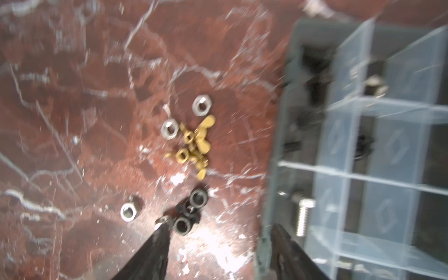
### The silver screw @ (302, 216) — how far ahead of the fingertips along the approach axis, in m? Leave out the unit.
0.075

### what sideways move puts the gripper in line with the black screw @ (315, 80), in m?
right: 0.125

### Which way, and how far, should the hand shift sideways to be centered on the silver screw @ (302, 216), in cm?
right: 10.8

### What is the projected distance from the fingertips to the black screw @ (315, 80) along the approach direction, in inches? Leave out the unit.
5.9

